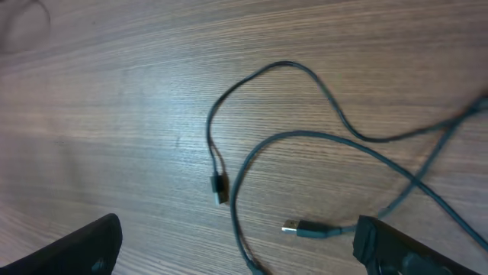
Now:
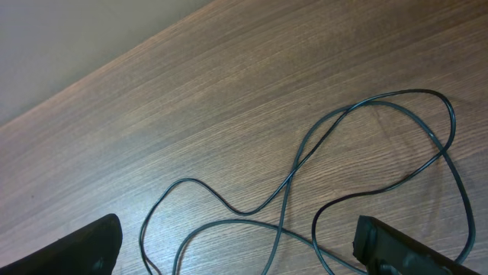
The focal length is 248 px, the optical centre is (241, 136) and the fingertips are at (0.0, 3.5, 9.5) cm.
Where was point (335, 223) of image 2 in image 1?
out of view
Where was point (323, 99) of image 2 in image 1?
out of view
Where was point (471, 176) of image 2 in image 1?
out of view
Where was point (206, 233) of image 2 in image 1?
[298, 141]
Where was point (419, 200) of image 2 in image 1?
out of view
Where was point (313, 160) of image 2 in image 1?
out of view
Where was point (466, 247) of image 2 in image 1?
out of view
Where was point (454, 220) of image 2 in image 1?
out of view
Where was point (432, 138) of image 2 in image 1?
out of view
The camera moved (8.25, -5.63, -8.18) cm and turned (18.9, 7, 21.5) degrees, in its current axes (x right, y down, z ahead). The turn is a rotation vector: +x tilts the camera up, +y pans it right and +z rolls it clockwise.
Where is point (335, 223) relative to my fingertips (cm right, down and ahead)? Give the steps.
In image 1: out of view, so can't triangulate
Estimated depth ≈ 26.5 cm
Right of the camera = (x − centre x) × depth / focal length = (335 − 241) × 26.5 / 248 = 10.0 cm
Down from the camera = (y − centre y) × depth / focal length = (223 − 136) × 26.5 / 248 = 9.3 cm
From the fingertips = (right, down, depth) − fingertips = (10.0, 9.3, 26.5) − (0.0, 3.5, 9.5) = (10.0, 5.8, 17.0) cm
Is that point where the fingertips would close? no
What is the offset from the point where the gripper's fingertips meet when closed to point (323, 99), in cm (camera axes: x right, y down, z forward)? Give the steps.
In image 1: out of view, so can't triangulate
Estimated depth ≈ 31.1 cm
Right of the camera = (x − centre x) × depth / focal length = (323 − 241) × 31.1 / 248 = 10.3 cm
Down from the camera = (y − centre y) × depth / focal length = (99 − 136) × 31.1 / 248 = -4.6 cm
From the fingertips = (right, down, depth) − fingertips = (10.3, -4.6, 31.1) − (0.0, 3.5, 9.5) = (10.3, -8.1, 21.6) cm
Is that point where the fingertips would close? no
